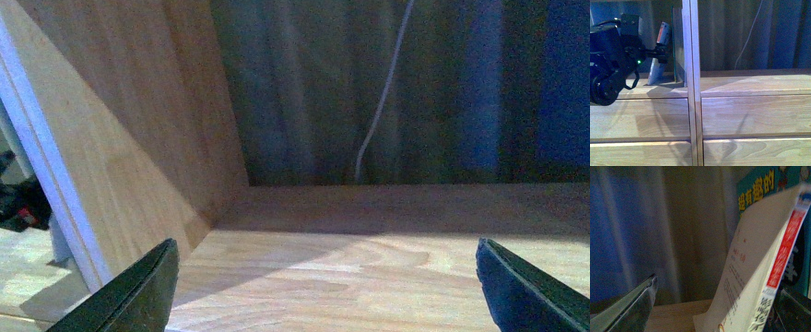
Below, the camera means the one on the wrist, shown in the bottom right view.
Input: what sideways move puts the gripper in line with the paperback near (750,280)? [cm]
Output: 3.0 cm to the right
